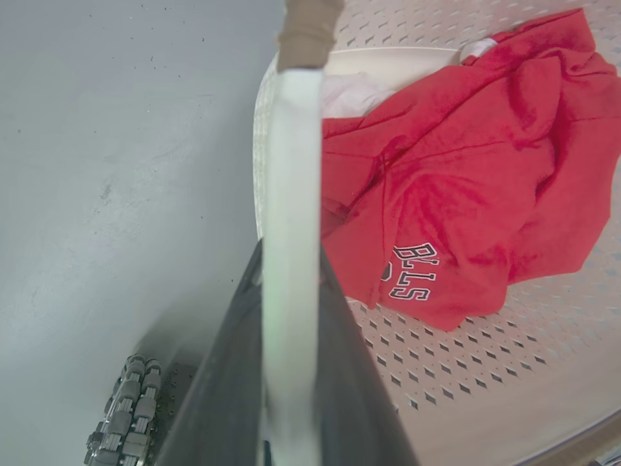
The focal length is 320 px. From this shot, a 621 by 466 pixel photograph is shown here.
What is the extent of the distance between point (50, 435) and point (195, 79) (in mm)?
515

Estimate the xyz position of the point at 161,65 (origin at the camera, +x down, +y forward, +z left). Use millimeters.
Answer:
(-216, 390, 193)

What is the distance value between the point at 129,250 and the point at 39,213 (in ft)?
0.396

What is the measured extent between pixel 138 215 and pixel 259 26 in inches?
11.82

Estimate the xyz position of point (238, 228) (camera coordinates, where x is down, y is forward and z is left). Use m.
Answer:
(-0.006, 0.465, 0.107)

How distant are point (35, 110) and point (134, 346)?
0.342m

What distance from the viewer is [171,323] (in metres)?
0.451

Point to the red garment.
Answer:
[467, 180]

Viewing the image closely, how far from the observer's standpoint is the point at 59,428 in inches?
15.76

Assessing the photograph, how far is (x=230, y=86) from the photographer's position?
16.25 inches

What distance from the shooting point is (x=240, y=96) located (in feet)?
1.370

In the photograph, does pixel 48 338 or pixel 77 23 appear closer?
pixel 77 23

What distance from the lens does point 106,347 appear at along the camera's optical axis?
17.20 inches

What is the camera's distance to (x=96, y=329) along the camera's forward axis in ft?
1.437

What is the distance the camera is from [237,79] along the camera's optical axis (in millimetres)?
412

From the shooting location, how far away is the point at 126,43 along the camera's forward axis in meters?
0.373
